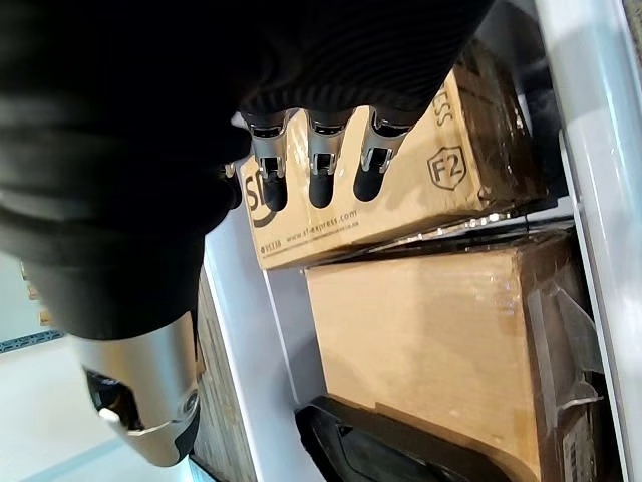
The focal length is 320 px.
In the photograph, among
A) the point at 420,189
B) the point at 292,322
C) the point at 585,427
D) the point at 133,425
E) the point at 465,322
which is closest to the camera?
the point at 133,425

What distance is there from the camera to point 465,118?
8.63 inches

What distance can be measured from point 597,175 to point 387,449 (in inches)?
11.27

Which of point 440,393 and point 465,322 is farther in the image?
point 440,393

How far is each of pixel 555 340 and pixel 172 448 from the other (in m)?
0.29

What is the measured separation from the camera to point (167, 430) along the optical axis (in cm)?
7.7

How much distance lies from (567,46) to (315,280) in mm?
306

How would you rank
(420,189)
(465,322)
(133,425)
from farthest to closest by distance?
(465,322) → (420,189) → (133,425)

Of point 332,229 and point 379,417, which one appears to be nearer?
point 332,229

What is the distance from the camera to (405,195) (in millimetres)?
246

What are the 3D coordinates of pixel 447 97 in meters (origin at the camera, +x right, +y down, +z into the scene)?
(0.097, -0.108, 0.217)

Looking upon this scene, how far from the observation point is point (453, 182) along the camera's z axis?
0.721 feet

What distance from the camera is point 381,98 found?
0.08m

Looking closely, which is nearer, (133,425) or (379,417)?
(133,425)

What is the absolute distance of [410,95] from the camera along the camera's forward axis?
3.18 inches

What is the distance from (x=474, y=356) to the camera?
26.1cm

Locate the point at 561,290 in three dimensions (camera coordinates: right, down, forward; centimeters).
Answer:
(20.0, 2.7, 24.9)

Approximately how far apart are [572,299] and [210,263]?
1.267 ft

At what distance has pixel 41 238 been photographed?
5.1 centimetres

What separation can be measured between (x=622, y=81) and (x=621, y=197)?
4.8 centimetres

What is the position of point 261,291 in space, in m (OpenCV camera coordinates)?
(-0.065, 0.052, 0.464)

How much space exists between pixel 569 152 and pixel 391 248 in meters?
0.20

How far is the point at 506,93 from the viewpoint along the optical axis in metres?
0.28
